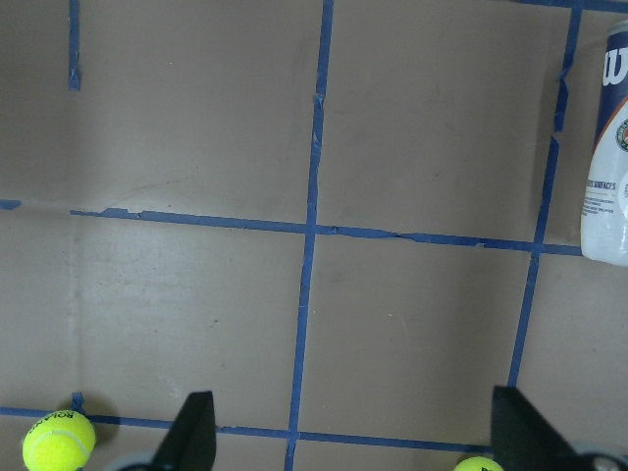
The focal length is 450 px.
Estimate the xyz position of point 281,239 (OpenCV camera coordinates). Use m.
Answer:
(-0.040, 0.008, 0.475)

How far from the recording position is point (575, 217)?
0.469 metres

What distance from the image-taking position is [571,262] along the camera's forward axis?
0.478 meters

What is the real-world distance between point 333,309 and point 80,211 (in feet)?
0.930

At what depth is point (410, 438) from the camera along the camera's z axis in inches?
20.39

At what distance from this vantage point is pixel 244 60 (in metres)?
0.441

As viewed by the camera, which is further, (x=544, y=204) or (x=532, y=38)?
(x=544, y=204)

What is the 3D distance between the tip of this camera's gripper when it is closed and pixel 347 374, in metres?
0.358

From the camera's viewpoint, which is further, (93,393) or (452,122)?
(93,393)

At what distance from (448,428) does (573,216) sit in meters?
0.270

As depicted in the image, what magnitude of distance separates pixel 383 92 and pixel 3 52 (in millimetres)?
375

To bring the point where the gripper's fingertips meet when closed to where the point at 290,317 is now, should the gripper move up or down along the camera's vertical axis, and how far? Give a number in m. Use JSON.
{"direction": "down", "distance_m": 0.032}

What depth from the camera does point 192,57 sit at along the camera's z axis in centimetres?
44.1

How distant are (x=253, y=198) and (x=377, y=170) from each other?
130mm

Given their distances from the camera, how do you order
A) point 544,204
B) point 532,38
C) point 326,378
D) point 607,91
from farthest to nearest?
point 326,378, point 544,204, point 532,38, point 607,91

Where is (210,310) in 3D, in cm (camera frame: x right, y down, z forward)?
(-11.8, 8.5, 49.1)

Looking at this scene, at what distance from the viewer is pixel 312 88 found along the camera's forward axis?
0.445m

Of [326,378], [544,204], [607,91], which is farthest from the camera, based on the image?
[326,378]

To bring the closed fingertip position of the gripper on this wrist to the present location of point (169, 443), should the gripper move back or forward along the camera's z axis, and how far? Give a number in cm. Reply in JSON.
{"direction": "back", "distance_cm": 4.5}

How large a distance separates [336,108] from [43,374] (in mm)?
435

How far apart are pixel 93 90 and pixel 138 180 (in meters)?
0.096

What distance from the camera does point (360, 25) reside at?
434 mm

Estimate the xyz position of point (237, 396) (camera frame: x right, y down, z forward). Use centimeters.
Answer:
(-9.2, 18.5, 51.0)

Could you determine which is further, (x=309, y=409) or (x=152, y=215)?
(x=309, y=409)

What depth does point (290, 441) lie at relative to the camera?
52.0cm

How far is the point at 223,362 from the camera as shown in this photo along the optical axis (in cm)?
50.2

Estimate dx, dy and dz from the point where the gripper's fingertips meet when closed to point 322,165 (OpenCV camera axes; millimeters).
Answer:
(-8, -128, 300)
